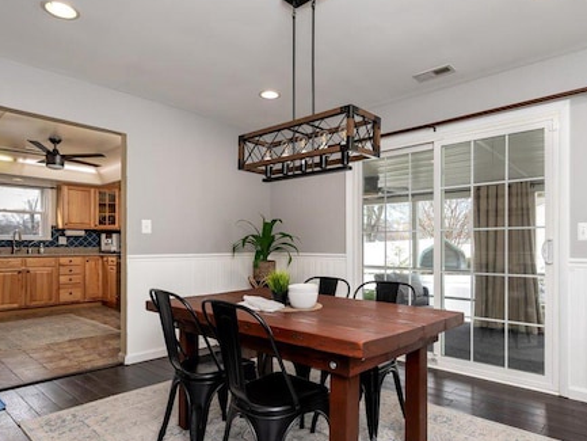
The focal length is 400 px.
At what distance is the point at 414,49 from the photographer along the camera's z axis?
3042mm

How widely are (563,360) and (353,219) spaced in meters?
2.27

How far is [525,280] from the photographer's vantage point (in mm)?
3204

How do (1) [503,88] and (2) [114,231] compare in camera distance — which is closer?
(1) [503,88]

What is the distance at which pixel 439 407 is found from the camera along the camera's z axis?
107 inches

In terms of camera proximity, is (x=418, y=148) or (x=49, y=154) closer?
(x=418, y=148)

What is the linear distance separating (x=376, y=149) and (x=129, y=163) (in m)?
2.69

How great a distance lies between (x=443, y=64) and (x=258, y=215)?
284 centimetres

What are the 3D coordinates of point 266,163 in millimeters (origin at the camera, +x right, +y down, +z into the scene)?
(-163, -344, 2505)

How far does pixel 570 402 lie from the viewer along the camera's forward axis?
2.82m

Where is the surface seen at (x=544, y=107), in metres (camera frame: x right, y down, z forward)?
(1.97, -0.88, 3.16)

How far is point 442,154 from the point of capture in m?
3.73

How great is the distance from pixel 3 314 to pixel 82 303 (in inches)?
45.5

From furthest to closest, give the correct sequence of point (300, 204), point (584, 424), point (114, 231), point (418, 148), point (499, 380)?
1. point (114, 231)
2. point (300, 204)
3. point (418, 148)
4. point (499, 380)
5. point (584, 424)

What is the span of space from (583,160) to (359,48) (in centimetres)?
186

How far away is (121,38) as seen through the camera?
9.69 feet

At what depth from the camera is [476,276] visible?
345 centimetres

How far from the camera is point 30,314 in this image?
21.4 ft

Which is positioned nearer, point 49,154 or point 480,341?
point 480,341

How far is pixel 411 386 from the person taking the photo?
80.3 inches

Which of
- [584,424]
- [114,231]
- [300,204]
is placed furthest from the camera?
[114,231]

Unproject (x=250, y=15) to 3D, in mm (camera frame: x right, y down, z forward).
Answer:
(-269, -1283, 2633)

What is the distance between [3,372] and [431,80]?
459 centimetres
